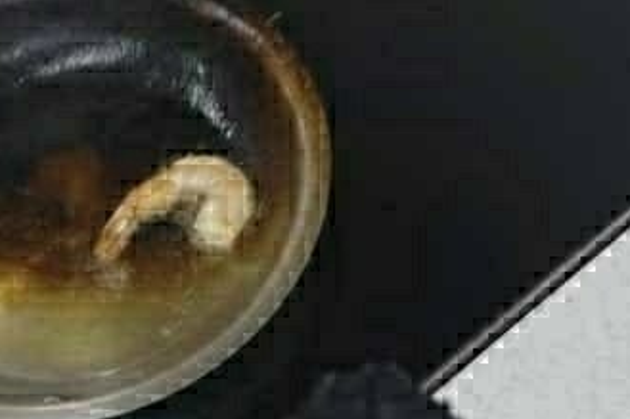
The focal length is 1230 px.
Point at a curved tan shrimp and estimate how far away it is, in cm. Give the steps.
Location: (202, 192)
Edge pixels: (112, 214), (253, 198)
Size in the image = sqrt((253 - 112)**2 + (214 - 198)**2) = 142 px
Physical size ~ 5.3 cm
Depth = focal length * physical size / size in the image = 1230 * 5.3 / 142 = 45.9 cm
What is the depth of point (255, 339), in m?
0.433
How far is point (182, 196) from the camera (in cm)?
44.9
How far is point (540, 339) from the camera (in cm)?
43.4
